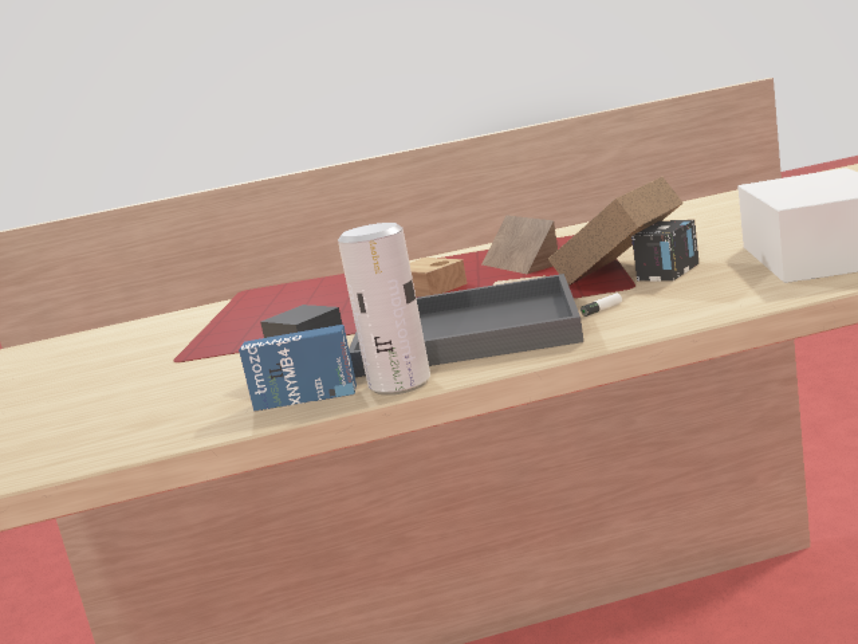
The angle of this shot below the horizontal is 15°.
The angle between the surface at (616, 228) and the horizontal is 90°.
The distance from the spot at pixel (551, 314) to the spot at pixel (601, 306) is 48 millimetres.
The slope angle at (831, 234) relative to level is 90°.
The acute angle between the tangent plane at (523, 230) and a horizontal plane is 48°.
